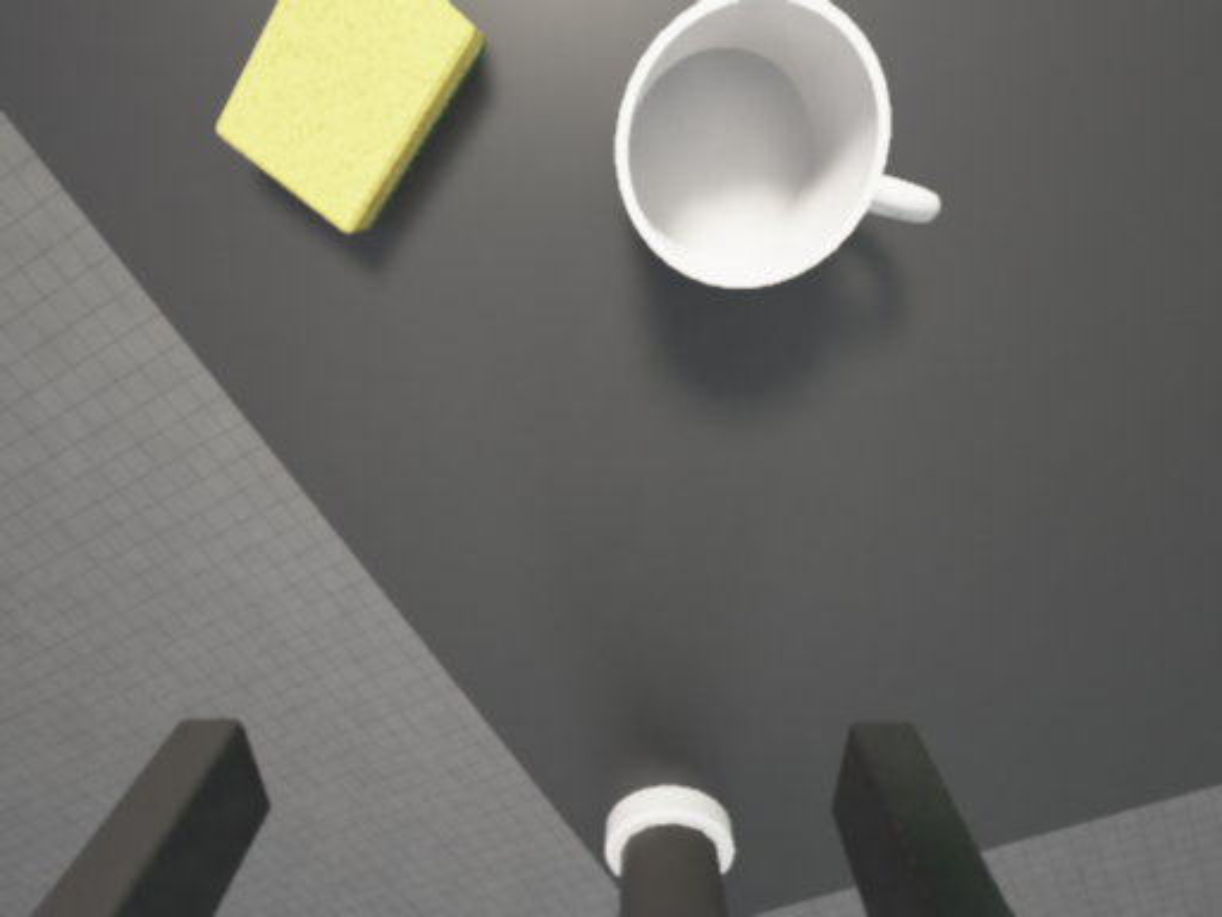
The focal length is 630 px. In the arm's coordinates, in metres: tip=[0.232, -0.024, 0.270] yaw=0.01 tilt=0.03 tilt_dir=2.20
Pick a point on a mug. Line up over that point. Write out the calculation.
Mug: pixel (757, 139)
Where the gripper would land: (602, 360)
Gap right in the image ~ 0.068 m
Gap up in the image ~ 0.099 m
Image right, in the arm's axes = (cos(yaw), sin(yaw)) = (cos(0.01), sin(0.01)) = (1.000, 0.010)
Image up, in the arm's axes = (-sin(yaw), cos(yaw)) = (-0.010, 1.000)
Move = gap right * image right + gap up * image up = 0.068 * (1.000, 0.010) + 0.099 * (-0.010, 1.000) = (0.067, 0.100) m
Goal = tip + move = (0.232, -0.024) + (0.067, 0.100) = (0.299, 0.076) m
Distance to move = sqrt(0.067**2 + 0.100**2) = 0.120 m
Already lined up (within 0.02 m)? 0.120 >= 0.02, so no
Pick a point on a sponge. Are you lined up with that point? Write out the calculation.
Sponge: pixel (349, 99)
Where the gripper would land: (602, 360)
Gap right in the image ~ -0.098 m
Gap up in the image ~ 0.113 m
Image right, in the arm's axes = (cos(yaw), sin(yaw)) = (cos(0.01), sin(0.01)) = (1.000, 0.010)
Image up, in the arm's axes = (-sin(yaw), cos(yaw)) = (-0.010, 1.000)
Move = gap right * image right + gap up * image up = -0.098 * (1.000, 0.010) + 0.113 * (-0.010, 1.000) = (-0.099, 0.112) m
Goal = tip + move = (0.232, -0.024) + (-0.099, 0.112) = (0.133, 0.088) m
Distance to move = sqrt((-0.099)**2 + 0.112**2) = 0.149 m
Lined up (within 0.02 m)? 0.149 >= 0.02, so no
